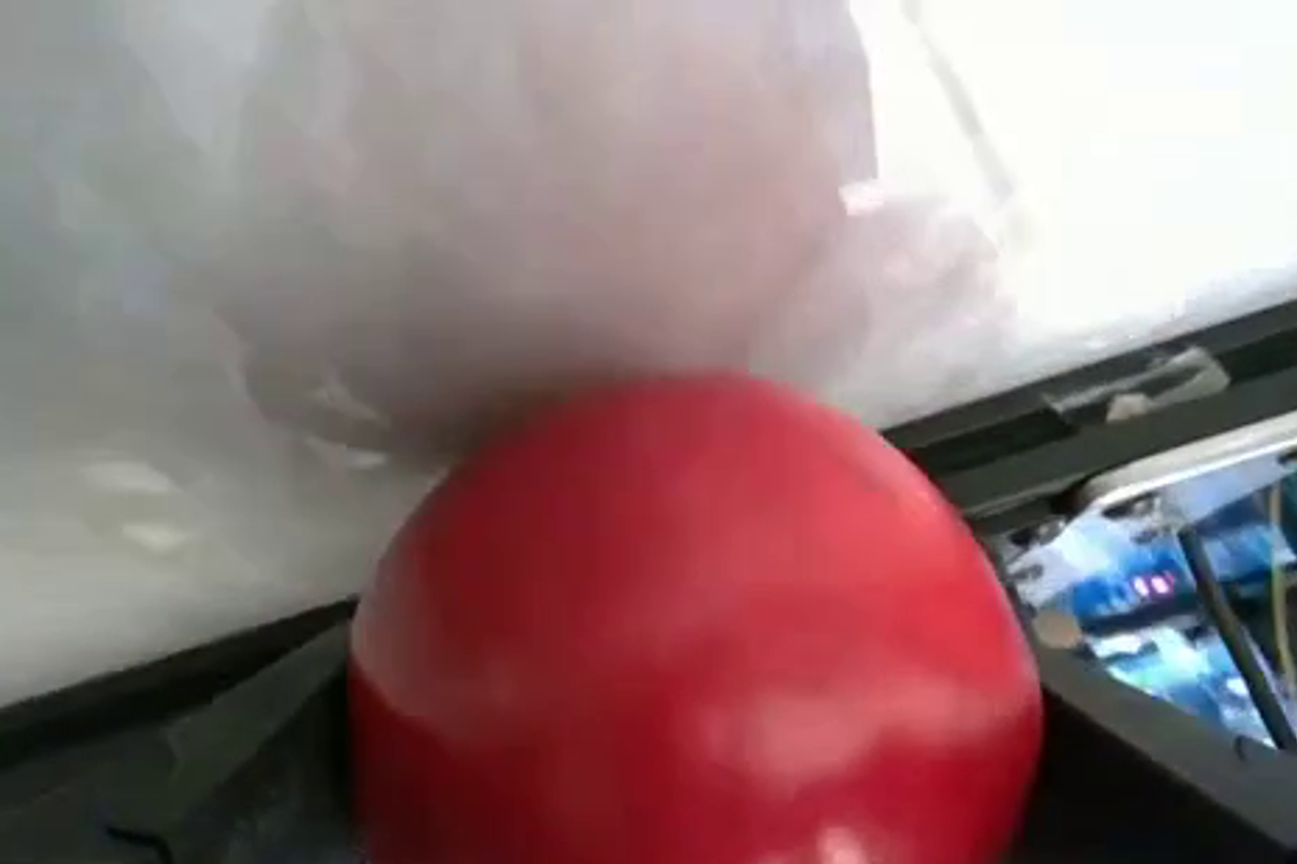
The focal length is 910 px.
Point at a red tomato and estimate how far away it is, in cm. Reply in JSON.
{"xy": [697, 697], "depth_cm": 6.9}
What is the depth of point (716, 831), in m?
0.07
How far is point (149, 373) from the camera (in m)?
0.10
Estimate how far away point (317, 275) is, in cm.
8.9
